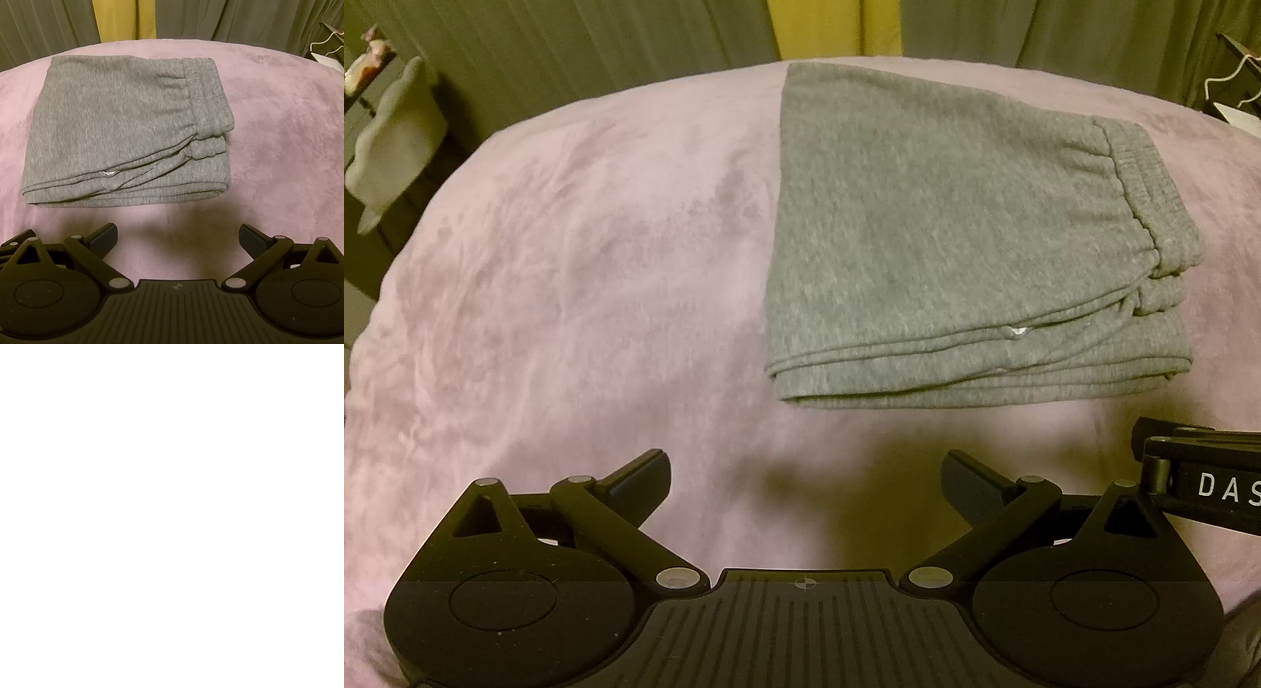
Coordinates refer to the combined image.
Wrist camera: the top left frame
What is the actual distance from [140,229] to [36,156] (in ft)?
0.63

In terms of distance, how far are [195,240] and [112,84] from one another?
273 millimetres

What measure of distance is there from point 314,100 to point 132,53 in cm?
44.5

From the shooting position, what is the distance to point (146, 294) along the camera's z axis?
0.168 feet

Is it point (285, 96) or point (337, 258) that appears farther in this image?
point (285, 96)

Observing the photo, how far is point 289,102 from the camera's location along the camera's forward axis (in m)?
0.35

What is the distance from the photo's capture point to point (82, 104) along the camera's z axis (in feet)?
0.92

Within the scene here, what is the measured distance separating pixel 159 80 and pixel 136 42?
9.71 inches

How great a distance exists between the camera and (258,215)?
272mm

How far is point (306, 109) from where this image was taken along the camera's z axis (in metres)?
0.35

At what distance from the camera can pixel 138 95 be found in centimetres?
28.5

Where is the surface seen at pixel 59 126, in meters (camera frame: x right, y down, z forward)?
(-0.170, -0.071, 0.260)

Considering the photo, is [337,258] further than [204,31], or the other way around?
[204,31]

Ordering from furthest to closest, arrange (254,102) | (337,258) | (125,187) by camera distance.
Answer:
(254,102), (125,187), (337,258)

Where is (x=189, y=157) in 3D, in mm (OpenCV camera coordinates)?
(23, -19, 268)

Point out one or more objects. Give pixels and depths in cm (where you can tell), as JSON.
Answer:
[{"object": "pink blanket", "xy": [293, 148], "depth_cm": 31.3}, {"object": "white cord", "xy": [327, 42]}, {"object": "small pale tag", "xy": [108, 173], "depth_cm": 24.2}]

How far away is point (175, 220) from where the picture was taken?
26.7cm

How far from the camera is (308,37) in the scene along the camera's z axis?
824mm
